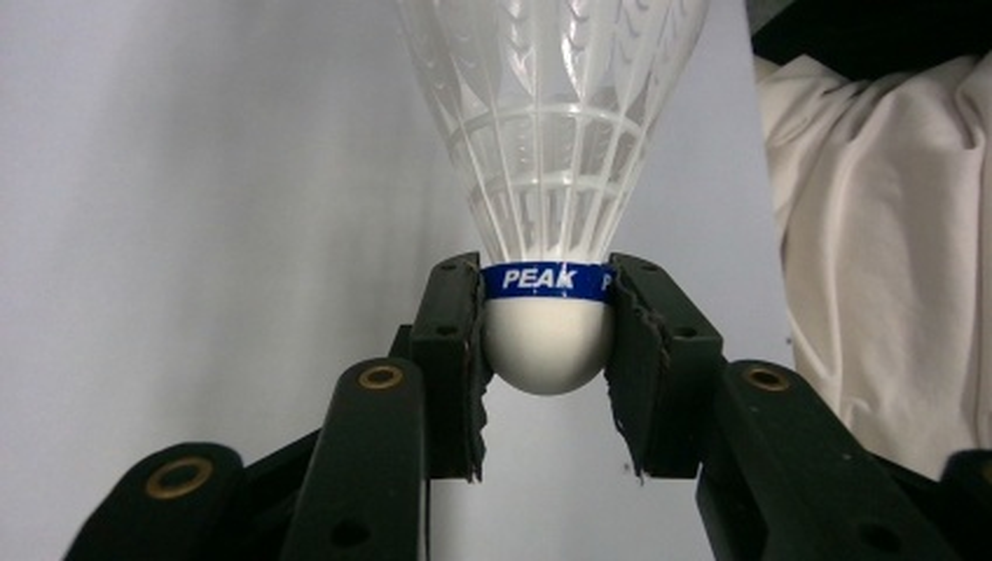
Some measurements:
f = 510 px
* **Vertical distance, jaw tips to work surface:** 8.5 cm
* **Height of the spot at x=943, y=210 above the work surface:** 1.5 cm
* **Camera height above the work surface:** 19.4 cm
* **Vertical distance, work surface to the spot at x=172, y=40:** 0.0 cm
